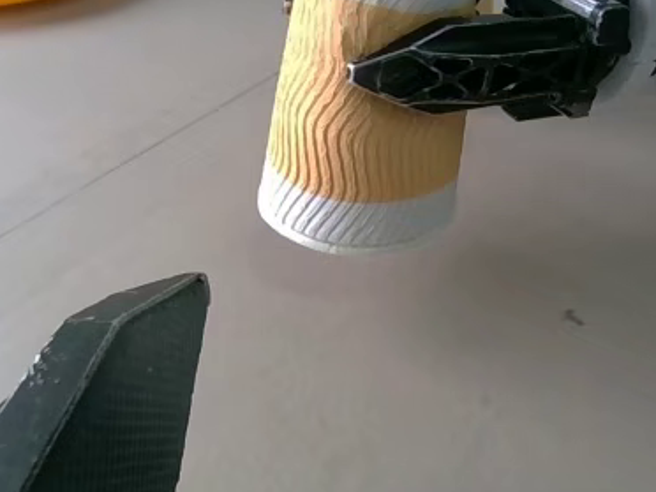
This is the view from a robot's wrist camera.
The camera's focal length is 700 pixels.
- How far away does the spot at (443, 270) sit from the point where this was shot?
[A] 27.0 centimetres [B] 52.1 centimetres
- [A] 27.0 centimetres
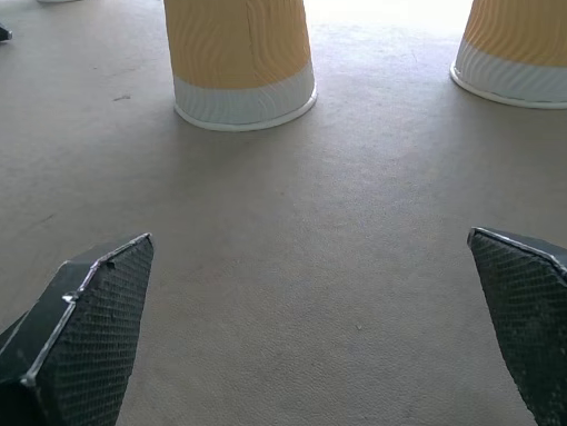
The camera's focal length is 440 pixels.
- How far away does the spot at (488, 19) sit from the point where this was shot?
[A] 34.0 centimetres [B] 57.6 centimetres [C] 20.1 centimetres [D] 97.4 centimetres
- [C] 20.1 centimetres
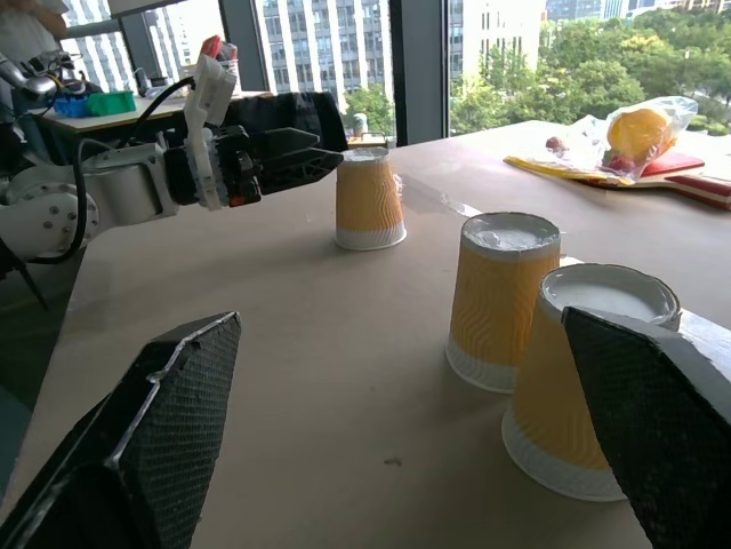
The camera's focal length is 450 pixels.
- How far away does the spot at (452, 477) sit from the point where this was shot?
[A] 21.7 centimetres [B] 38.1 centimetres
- [A] 21.7 centimetres
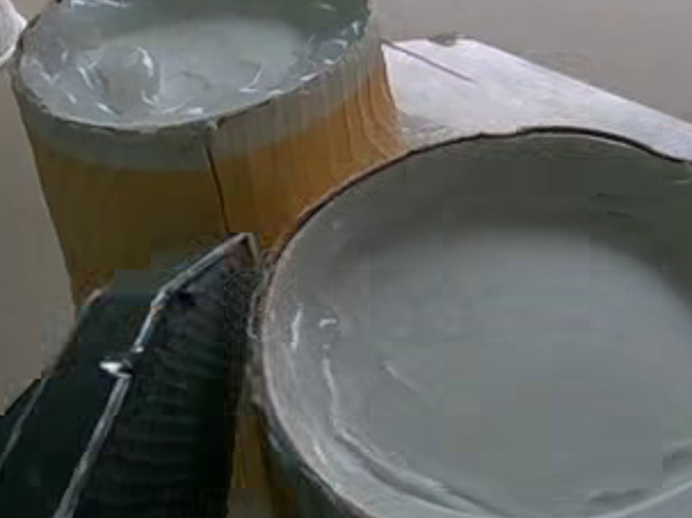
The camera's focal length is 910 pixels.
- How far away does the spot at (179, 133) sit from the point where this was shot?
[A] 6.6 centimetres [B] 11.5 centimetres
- [B] 11.5 centimetres
